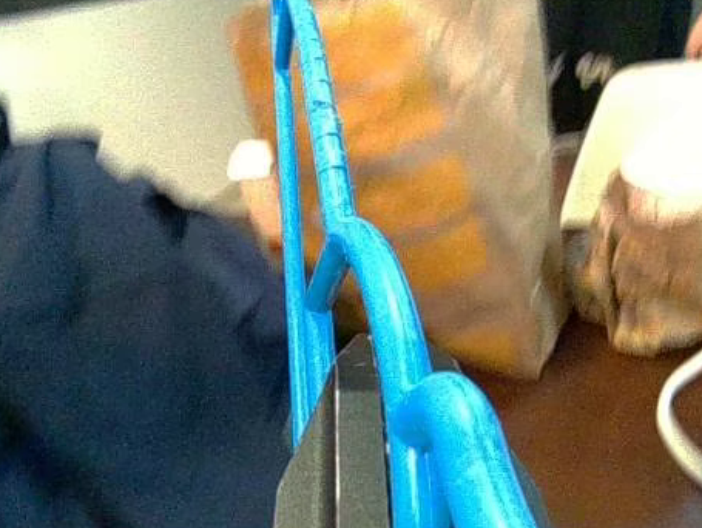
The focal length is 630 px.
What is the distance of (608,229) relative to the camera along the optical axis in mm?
439

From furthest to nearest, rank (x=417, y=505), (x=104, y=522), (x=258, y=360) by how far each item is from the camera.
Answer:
(x=258, y=360) > (x=104, y=522) > (x=417, y=505)

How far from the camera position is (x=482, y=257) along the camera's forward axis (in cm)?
41.3

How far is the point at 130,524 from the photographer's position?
269 millimetres

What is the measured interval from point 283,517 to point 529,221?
1.250 feet

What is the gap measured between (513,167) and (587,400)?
0.157m

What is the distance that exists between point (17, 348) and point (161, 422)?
2.96 inches

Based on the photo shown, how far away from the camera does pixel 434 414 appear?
6.2 cm

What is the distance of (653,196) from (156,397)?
321 millimetres

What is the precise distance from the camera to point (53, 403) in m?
0.283

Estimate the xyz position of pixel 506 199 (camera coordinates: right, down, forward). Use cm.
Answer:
(10.2, -4.2, 41.2)

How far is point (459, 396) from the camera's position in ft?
0.203

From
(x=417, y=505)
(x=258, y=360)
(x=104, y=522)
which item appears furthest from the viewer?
(x=258, y=360)

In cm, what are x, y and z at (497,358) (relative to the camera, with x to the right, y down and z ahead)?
(10.4, 6.7, 44.6)

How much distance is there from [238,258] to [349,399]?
1.089ft

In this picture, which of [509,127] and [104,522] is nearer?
[104,522]

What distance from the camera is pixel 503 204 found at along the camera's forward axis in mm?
410

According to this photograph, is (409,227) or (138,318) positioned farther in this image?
(409,227)

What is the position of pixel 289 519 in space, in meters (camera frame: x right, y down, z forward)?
(-0.007, 0.028, 0.069)

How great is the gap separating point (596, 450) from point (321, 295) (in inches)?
11.61

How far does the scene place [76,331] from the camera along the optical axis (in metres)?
0.304

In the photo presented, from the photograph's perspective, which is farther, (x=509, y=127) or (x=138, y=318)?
(x=509, y=127)

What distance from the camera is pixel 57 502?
27.7 centimetres
